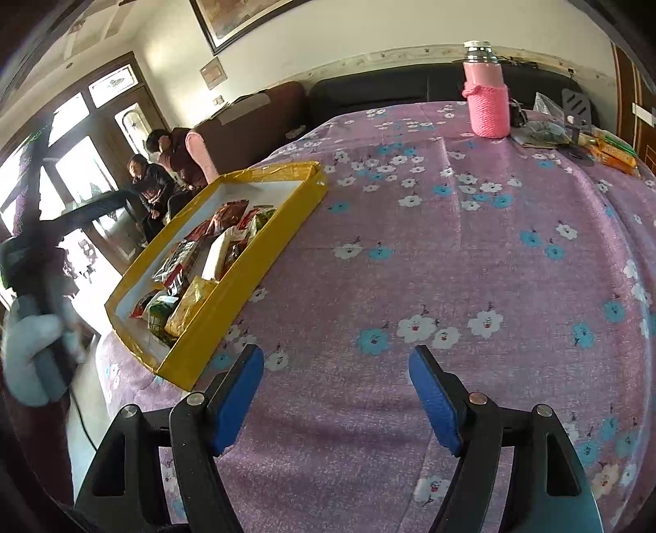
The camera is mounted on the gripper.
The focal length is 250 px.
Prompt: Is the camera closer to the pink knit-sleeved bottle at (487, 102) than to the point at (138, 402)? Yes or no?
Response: no

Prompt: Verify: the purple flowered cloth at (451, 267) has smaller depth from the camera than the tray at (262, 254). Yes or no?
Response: yes

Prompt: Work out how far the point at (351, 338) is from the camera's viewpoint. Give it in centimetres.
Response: 17.9 cm

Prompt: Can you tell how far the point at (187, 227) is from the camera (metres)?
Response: 0.368 m

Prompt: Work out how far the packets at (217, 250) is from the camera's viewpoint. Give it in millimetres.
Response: 271 mm

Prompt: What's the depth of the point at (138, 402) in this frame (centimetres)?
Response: 17.3 cm

